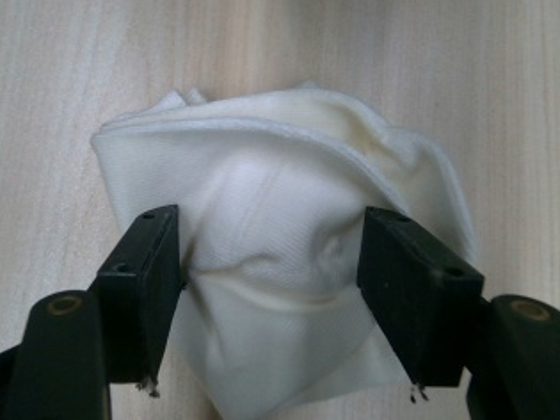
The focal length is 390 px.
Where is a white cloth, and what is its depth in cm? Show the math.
Position in the image: (272, 162)
Endpoints: (254, 95), (346, 393)
Apparent span = sqrt((346 - 254)**2 + (393 - 95)**2) = 312 px
Actual span ~ 7.5 cm
Depth = focal length * actual span / apparent span = 390 * 7.5 / 312 = 9.4 cm
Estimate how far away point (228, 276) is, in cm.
8.9
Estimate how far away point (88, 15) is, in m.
0.126
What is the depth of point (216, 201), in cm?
9.0
